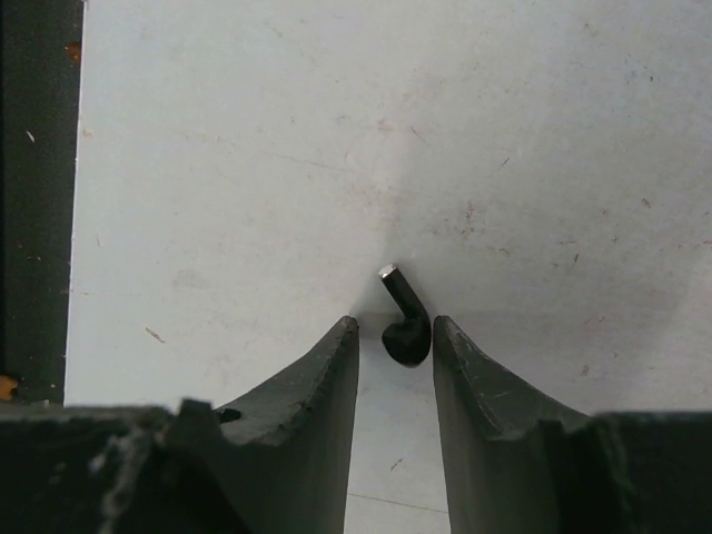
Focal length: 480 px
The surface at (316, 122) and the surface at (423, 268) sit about 5.2 centimeters from each other.
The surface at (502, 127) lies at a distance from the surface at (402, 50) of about 3.4 centimeters.
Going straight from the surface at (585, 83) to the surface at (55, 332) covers 18.5 centimeters.
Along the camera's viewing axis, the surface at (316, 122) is 12.8 centimeters out.
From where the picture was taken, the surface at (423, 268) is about 14.5 centimeters away.
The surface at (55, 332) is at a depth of 17.1 centimeters.
